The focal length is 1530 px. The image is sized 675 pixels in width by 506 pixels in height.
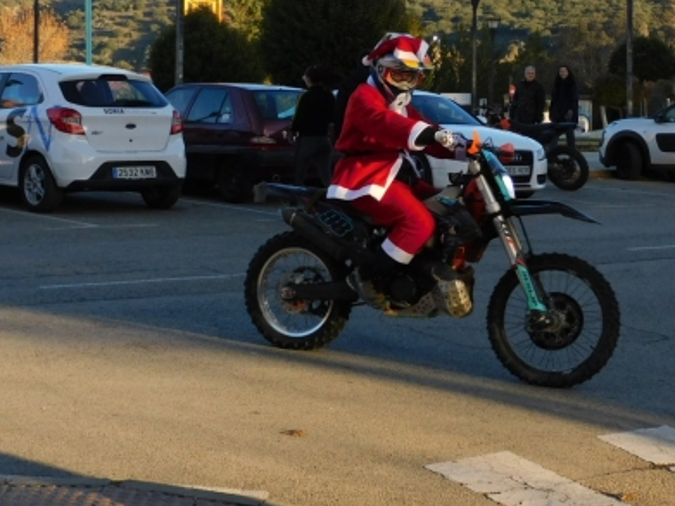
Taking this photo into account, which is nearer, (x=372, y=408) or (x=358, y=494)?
(x=358, y=494)

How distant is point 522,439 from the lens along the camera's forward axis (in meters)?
7.06

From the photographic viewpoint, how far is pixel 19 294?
1122 cm

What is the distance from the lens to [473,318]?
1036 cm

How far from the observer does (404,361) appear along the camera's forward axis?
889 centimetres

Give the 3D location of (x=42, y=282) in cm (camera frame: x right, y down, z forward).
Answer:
(-226, 22, 1187)

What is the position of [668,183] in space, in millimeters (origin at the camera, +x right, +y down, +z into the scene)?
(5791, -1202, 26566)

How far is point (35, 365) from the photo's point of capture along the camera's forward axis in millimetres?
8537

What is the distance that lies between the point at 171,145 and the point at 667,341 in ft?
30.1

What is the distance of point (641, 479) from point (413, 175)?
2.59 metres

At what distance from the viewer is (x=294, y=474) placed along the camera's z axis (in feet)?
20.7

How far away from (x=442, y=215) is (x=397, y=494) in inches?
98.1

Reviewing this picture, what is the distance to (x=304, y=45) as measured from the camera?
48917 mm

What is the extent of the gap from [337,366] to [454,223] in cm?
114

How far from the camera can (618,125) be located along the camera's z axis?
27.1 meters

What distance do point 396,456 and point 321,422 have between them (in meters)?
0.71

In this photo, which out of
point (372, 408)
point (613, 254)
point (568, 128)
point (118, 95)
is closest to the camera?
point (372, 408)

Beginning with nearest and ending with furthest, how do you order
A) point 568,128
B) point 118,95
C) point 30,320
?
1. point 30,320
2. point 118,95
3. point 568,128

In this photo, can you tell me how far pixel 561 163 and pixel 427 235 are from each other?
15934 mm

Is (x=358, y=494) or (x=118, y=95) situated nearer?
(x=358, y=494)

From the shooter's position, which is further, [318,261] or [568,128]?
[568,128]

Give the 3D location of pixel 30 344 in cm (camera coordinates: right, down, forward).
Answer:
(-182, 54, 917)

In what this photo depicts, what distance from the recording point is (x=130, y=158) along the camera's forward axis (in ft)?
57.1
